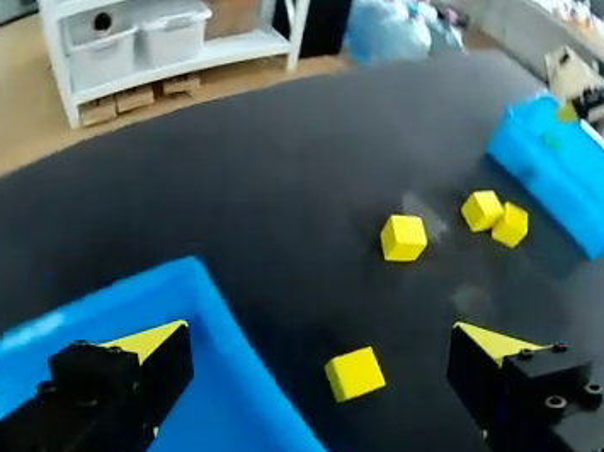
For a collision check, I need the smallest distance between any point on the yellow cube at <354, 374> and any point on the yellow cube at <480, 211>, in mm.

187

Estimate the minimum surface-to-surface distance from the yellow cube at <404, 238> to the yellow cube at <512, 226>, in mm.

97

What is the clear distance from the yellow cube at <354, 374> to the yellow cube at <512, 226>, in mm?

200

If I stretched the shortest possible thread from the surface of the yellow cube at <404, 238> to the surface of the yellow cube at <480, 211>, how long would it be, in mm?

74

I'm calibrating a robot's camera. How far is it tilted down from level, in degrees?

55

